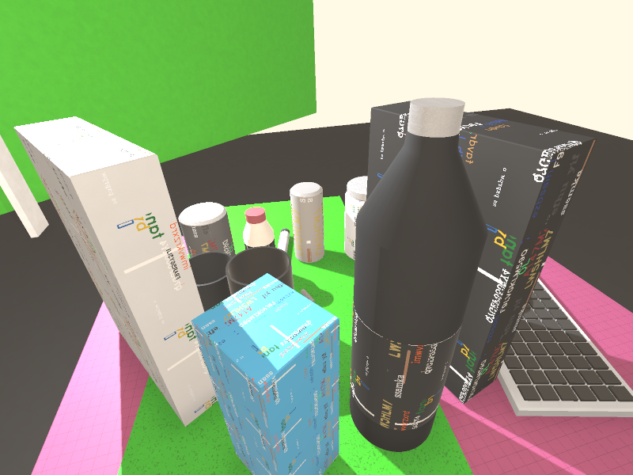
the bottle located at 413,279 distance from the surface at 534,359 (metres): 0.288
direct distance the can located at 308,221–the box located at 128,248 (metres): 0.320
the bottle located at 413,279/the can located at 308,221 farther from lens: can
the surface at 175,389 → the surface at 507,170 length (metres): 0.345
